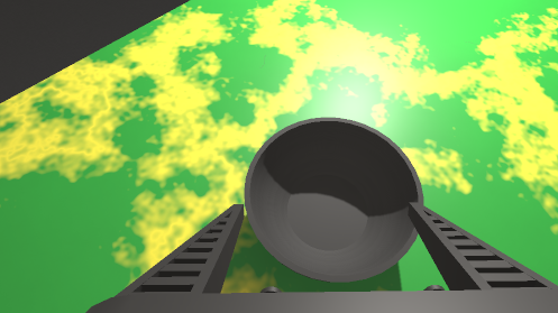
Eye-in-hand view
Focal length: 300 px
Moving straight along its axis, the tool tip reaches the level of the bowl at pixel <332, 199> after 58 mm.
The spot at pixel <309, 163> sits 72 mm from the gripper's fingertips.
For the fingers to line up with the bowl, the hand should shift 9 mm right.
